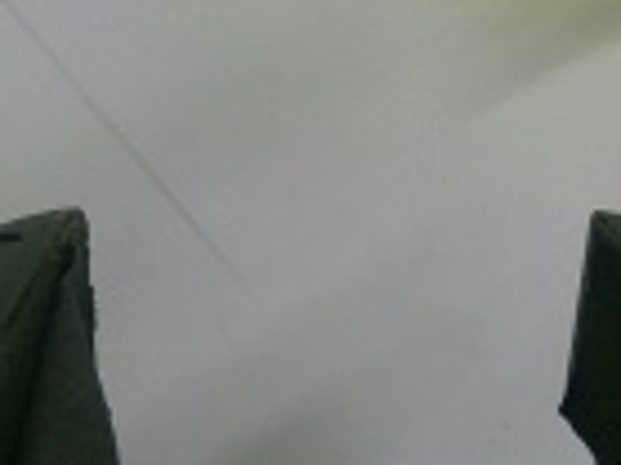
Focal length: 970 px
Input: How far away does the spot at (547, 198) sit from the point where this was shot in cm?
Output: about 16.9 cm
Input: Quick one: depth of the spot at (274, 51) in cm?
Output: about 17.1 cm
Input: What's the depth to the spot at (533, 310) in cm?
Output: about 15.9 cm
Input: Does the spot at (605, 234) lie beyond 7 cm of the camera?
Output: yes
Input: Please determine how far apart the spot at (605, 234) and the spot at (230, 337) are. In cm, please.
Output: about 6.3 cm
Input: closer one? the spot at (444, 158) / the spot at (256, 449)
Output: the spot at (256, 449)
